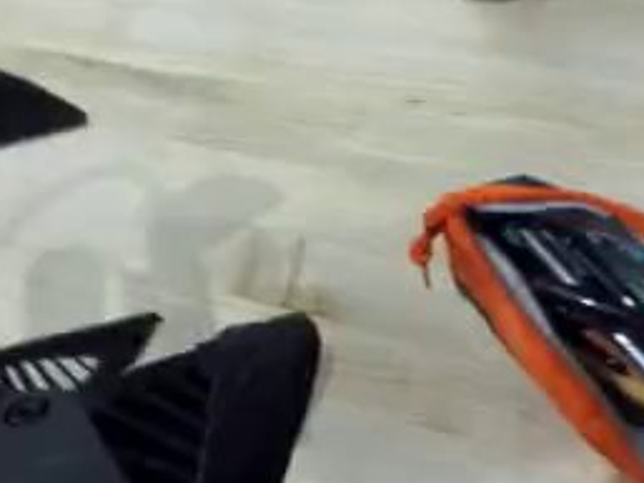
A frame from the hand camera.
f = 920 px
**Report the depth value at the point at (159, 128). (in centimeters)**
66.5

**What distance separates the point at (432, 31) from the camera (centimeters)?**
58.7

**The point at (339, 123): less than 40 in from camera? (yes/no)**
yes

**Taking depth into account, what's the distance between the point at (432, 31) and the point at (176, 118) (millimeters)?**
188

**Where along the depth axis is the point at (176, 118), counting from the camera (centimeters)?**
66.1

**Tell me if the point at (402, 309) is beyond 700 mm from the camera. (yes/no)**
no

